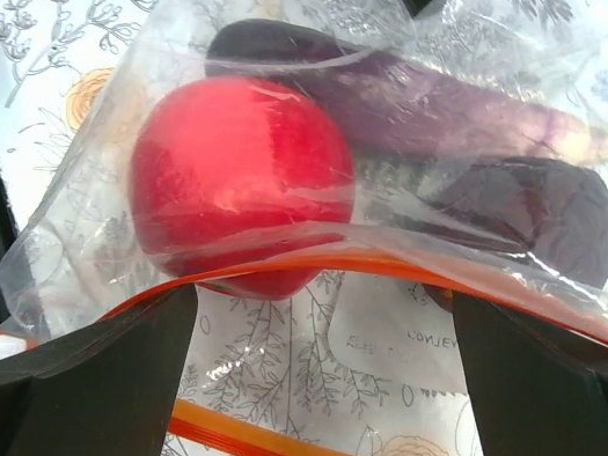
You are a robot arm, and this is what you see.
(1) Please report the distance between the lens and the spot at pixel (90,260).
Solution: 20.0 cm
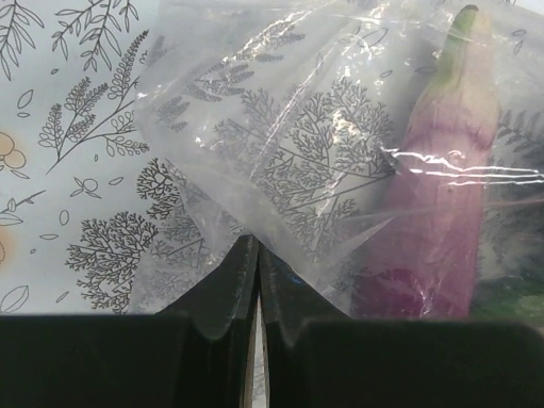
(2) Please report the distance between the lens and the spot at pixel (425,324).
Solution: 3.4 cm
